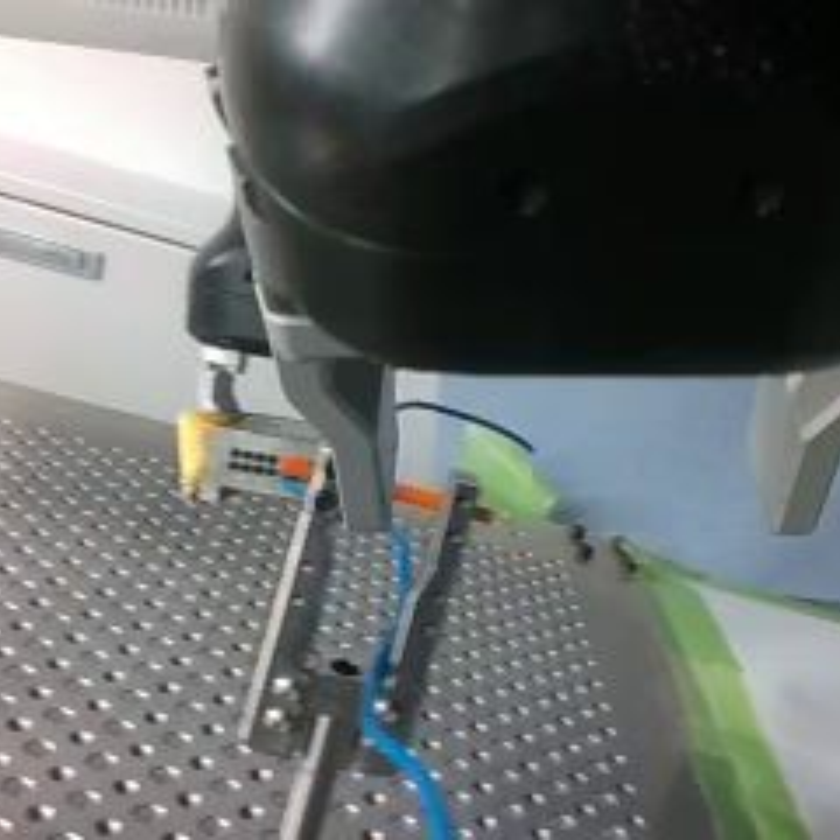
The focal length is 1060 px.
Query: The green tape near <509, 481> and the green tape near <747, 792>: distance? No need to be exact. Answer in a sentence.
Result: Between the green tape near <509, 481> and the green tape near <747, 792>, the distance is 31 cm.
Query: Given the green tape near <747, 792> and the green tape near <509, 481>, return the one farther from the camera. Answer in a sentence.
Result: Measured from the camera, the farther of the green tape near <747, 792> and the green tape near <509, 481> is the green tape near <509, 481>.
